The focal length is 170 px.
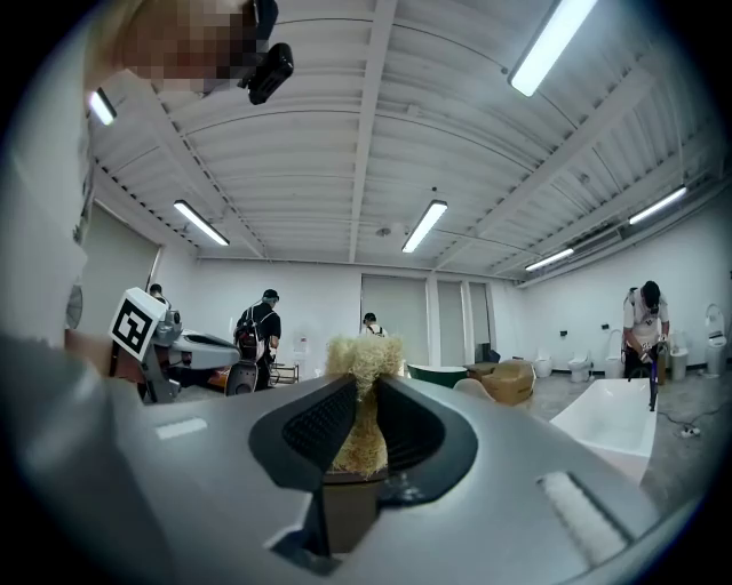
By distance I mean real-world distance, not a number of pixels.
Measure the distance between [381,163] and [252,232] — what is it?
98.87 inches

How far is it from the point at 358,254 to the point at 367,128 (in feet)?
8.375

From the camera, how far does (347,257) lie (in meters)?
3.470

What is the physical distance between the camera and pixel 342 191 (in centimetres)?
187.4

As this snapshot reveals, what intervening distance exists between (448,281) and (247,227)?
4.362 metres

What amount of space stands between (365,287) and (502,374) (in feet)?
10.134

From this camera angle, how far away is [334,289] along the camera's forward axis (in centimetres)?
346.8

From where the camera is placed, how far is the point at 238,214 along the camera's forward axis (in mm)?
2122

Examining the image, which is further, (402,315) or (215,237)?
(402,315)

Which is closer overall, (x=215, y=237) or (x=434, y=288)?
(x=215, y=237)

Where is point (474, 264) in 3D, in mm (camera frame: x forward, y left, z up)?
(3696, -2488, 578)

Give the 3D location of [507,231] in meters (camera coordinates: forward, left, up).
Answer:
(2.320, -2.283, 0.953)

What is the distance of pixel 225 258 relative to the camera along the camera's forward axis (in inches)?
128.83

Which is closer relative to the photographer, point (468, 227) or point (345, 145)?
point (345, 145)

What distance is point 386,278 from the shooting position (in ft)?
12.483

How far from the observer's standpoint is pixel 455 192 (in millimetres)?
1773

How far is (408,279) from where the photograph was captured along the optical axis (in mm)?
3887

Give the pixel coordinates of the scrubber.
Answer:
(364, 369)
